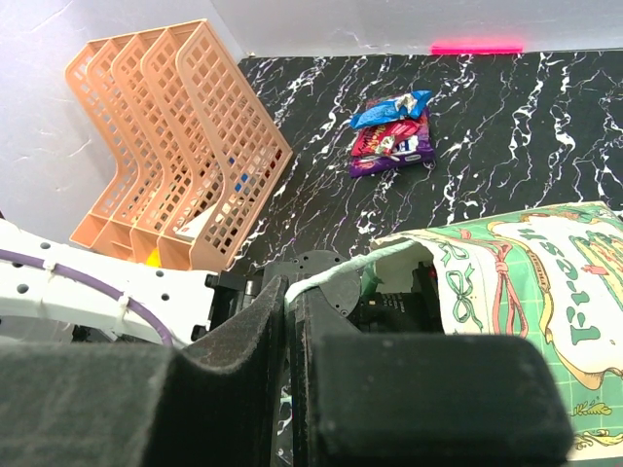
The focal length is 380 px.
### How far is the spot at pixel (x=343, y=148) from me, looking through this camera? Answer in millimetres. Reply in plain English.
Close to 673 millimetres.

### How far is the spot at pixel (x=197, y=29) from me, looking through this camera? Answer in millimetres. Reply in plain English.
Close to 508 millimetres.

### How far is the spot at pixel (x=154, y=41) from me, looking through this camera? Answer in millimetres. Reply in plain English.
Close to 592 millimetres.

